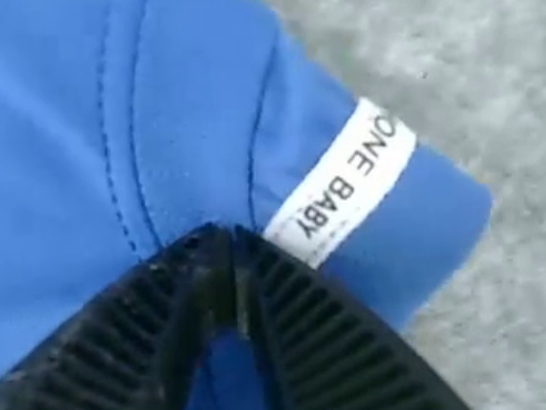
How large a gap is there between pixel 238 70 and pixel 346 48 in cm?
1.8

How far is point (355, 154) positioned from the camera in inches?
4.65

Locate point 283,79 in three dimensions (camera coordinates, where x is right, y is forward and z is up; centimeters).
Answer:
(0.2, 11.1, 2.0)

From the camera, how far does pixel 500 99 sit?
0.402ft

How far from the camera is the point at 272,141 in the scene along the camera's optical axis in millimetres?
115

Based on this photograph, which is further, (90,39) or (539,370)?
(539,370)

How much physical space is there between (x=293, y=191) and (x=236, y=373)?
0.04 meters

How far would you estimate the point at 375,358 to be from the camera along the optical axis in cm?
9.8

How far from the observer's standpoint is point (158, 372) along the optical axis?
9.8 cm

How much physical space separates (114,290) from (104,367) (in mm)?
15

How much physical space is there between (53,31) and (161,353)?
0.163 ft

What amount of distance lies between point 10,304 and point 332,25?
70 mm

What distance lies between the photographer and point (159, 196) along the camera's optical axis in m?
0.12

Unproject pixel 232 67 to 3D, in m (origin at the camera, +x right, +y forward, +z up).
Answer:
(-0.006, 0.109, 0.022)

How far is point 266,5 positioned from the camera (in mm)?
106

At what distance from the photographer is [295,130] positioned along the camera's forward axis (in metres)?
0.12

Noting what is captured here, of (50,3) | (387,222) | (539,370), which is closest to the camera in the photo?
(50,3)

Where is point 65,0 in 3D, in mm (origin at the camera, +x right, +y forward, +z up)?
(-30, 99, 30)

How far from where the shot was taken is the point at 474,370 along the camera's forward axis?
0.14 meters

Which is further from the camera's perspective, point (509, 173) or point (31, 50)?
point (509, 173)

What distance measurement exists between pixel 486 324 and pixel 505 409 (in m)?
0.02

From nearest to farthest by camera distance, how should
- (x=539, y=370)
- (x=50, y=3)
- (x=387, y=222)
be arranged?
(x=50, y=3) < (x=387, y=222) < (x=539, y=370)

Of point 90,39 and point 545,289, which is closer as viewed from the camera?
point 90,39
